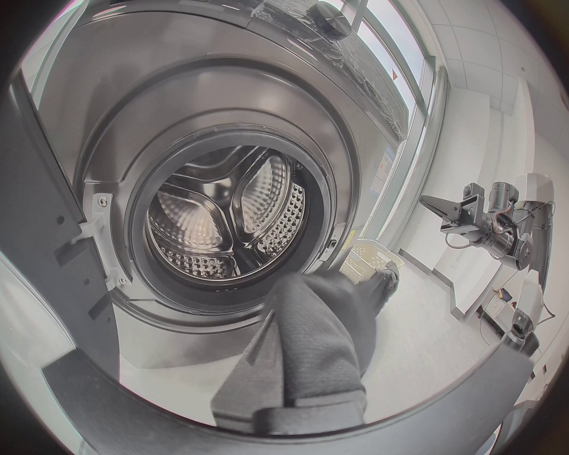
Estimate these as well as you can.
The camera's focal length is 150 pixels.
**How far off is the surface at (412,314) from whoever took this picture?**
~0.838 m.

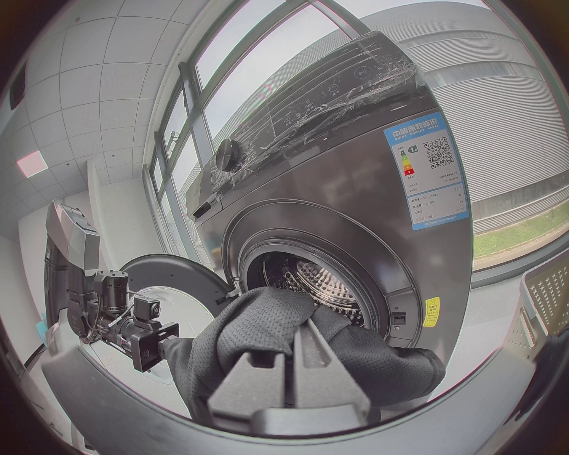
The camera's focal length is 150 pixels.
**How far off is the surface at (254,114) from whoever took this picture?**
~0.208 m.

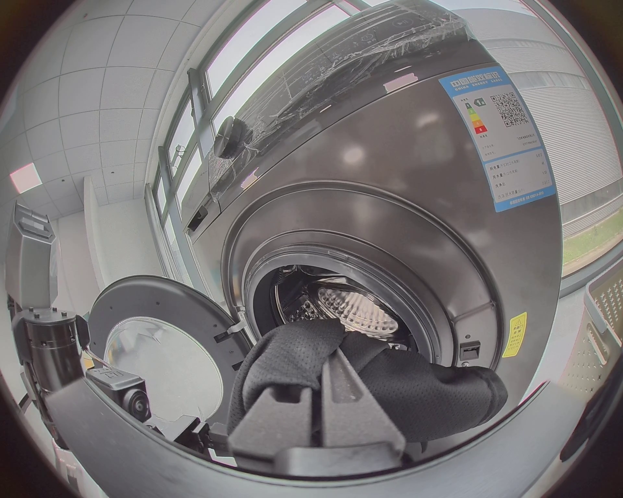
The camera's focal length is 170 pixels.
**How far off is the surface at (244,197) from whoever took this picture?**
~0.211 m.

